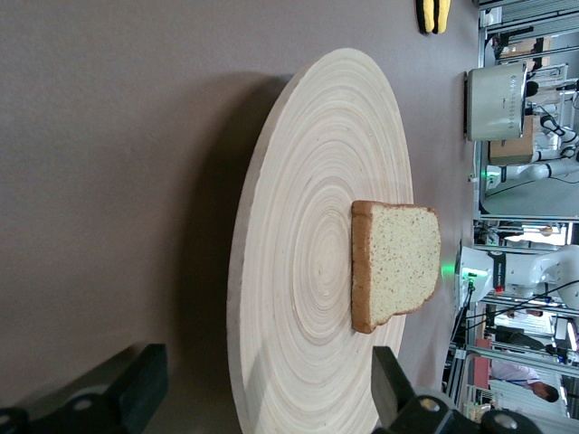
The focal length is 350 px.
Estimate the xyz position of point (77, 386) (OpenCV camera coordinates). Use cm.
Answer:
(-7.7, 5.9, 12.4)

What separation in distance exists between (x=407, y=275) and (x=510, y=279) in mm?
1028

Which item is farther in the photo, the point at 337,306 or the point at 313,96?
the point at 337,306

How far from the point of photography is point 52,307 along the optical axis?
116mm

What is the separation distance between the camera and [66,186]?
118 millimetres

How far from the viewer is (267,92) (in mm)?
218

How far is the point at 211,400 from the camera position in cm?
18.3

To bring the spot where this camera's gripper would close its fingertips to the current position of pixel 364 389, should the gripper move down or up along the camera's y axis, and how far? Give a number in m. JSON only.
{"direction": "down", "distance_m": 0.087}

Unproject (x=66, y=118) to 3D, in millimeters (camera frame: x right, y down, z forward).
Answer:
(-76, -34, 117)

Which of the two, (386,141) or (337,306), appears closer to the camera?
(337,306)

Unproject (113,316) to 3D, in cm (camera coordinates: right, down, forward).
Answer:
(-6.9, 3.7, 13.4)

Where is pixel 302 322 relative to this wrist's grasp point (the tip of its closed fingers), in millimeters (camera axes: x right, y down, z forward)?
(17, 7, 75)

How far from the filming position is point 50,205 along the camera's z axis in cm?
11.4

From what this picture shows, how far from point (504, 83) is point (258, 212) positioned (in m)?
1.311

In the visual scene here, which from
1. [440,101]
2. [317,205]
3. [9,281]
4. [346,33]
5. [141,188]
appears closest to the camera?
[9,281]

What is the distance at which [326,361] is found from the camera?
0.881 feet

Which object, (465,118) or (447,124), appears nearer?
(447,124)

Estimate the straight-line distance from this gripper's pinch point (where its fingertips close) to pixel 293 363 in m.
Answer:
0.066

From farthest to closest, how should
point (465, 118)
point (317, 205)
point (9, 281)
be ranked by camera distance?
1. point (465, 118)
2. point (317, 205)
3. point (9, 281)

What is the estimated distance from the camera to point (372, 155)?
0.316 meters

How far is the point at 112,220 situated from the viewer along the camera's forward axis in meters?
0.133

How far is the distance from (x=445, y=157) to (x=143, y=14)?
0.874 m

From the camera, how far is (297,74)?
0.574 ft

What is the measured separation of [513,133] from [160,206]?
134.6cm

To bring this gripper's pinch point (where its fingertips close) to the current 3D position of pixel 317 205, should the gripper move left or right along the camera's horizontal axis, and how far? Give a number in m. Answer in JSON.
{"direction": "right", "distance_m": 0.028}

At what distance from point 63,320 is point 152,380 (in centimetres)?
4.0
